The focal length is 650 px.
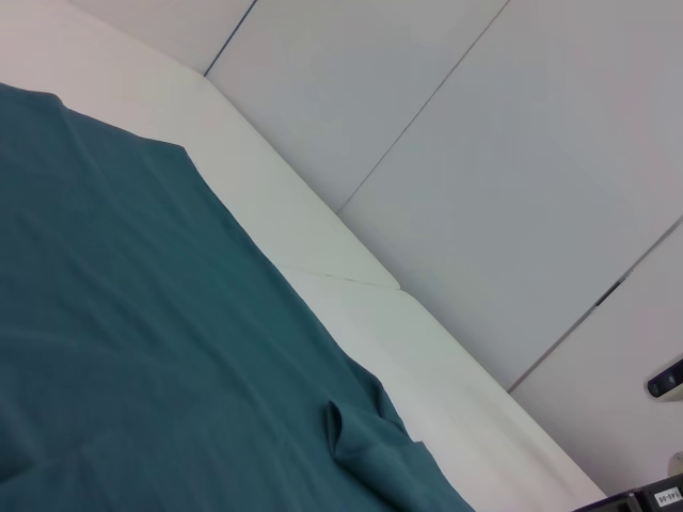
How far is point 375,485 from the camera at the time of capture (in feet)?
1.412

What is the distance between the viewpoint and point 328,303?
0.687 meters

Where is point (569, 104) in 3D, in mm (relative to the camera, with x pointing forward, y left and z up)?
(888, -318, 212)

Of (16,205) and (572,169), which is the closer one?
(16,205)

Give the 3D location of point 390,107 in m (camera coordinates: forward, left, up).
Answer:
(1.030, -0.087, 0.242)

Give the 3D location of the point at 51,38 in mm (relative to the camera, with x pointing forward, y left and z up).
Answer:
(787, 339, 266)

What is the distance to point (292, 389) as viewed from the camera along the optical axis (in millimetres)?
474

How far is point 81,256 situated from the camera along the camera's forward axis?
0.438m

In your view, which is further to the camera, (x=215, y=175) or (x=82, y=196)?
(x=215, y=175)

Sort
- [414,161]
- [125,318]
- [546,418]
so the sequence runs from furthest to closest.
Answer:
[414,161], [546,418], [125,318]

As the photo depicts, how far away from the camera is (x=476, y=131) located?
3.127 feet

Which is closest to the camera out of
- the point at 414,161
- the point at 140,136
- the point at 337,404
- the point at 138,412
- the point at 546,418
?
the point at 138,412

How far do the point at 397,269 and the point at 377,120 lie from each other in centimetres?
24.4

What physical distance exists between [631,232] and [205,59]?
78.0 centimetres

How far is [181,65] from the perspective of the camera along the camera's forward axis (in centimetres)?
115.6

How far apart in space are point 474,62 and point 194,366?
71.7 centimetres

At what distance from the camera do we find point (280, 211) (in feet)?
2.770

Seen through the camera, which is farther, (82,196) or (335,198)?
(335,198)

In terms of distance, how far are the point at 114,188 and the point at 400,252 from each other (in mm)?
533

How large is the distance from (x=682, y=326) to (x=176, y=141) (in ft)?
2.144

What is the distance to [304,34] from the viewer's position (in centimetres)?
112.5

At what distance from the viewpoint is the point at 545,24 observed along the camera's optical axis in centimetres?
91.3

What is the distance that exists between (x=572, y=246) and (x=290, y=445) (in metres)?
0.584
